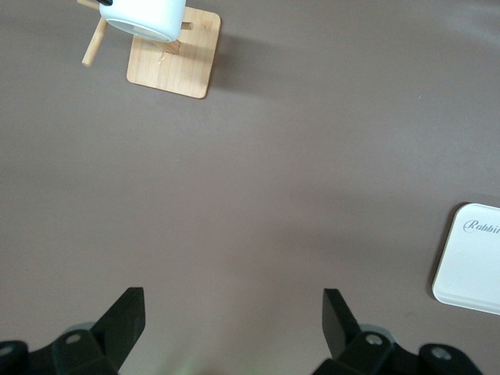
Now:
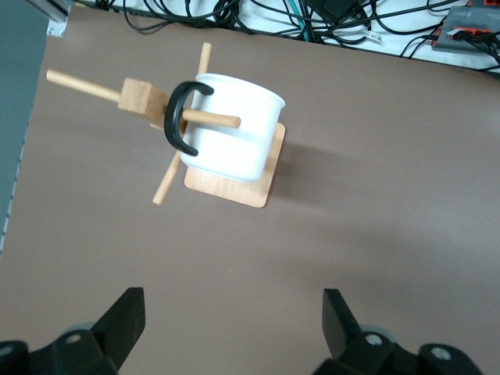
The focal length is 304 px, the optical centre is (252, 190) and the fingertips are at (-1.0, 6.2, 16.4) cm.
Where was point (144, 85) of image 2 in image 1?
out of view
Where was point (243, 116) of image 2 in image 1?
out of view
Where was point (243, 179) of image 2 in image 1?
[159, 31]
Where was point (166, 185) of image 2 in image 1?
[94, 49]
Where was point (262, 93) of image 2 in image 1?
out of view
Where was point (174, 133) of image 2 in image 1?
out of view
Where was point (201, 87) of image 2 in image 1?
out of view
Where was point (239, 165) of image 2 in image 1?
[154, 12]
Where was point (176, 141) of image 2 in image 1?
out of view
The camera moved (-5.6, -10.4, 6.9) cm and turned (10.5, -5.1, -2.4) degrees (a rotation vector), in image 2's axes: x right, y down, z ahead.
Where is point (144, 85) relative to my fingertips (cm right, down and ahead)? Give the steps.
In image 1: out of view, so can't triangulate
Depth by eye ≈ 24.3 cm
Right of the camera = (x − centre x) × depth ÷ focal length = (144 − 252) × 24.3 ÷ 304 = -8.6 cm
Down from the camera = (y − centre y) × depth ÷ focal length = (85 − 190) × 24.3 ÷ 304 = -8.4 cm
Offset = (right, down, depth) − fingertips = (-8.6, -8.4, 24.3) − (-1.0, 6.2, 16.4) = (-7.6, -14.6, 7.9) cm
Between the fingers? no
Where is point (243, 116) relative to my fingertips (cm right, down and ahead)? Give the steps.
In image 1: out of view, so can't triangulate
Depth by eye ≈ 27.6 cm
Right of the camera = (x − centre x) × depth ÷ focal length = (243 − 252) × 27.6 ÷ 304 = -0.8 cm
Down from the camera = (y − centre y) × depth ÷ focal length = (116 − 190) × 27.6 ÷ 304 = -6.7 cm
Offset = (right, down, depth) − fingertips = (-0.8, -6.7, 27.6) − (-1.0, 6.2, 16.4) = (0.2, -12.9, 11.2) cm
Between the fingers? no
